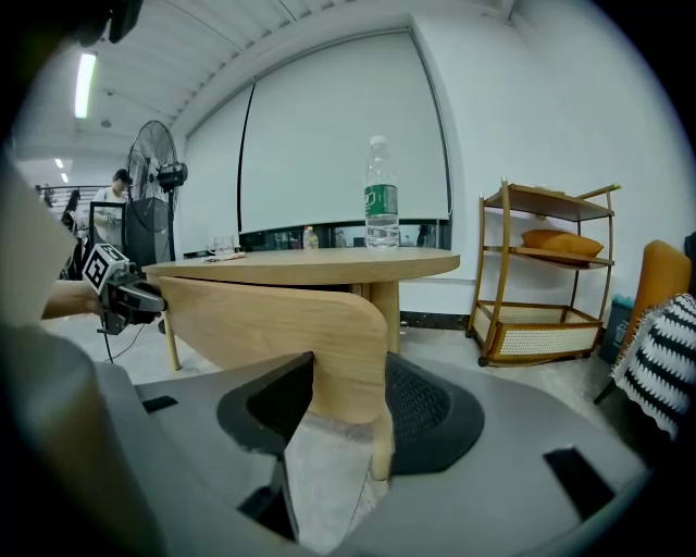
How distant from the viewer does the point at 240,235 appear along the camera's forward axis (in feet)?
4.741

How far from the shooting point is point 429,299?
0.829 m

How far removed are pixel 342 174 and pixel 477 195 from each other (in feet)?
2.762

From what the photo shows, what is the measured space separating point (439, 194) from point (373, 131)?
0.625 meters

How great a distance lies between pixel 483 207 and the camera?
2.022 ft

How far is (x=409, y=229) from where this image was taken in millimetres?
1028

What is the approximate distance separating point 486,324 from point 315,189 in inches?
52.40

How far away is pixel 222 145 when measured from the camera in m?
1.334

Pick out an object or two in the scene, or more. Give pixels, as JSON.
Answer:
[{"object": "wooden rack", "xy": [550, 271]}]

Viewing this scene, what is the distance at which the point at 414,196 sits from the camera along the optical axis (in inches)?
36.55

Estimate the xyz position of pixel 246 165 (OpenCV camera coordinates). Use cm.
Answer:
(-97.7, -105.5, 125.9)

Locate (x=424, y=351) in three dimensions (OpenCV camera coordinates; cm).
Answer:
(35.1, 35.1, 67.5)

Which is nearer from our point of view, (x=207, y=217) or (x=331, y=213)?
(x=331, y=213)

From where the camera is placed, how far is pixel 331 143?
100.2 cm

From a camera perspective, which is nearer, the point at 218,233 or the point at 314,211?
the point at 314,211

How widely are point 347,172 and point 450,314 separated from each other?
1103 millimetres

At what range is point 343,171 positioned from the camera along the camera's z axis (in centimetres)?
102.3

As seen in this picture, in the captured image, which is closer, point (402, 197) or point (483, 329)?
point (483, 329)
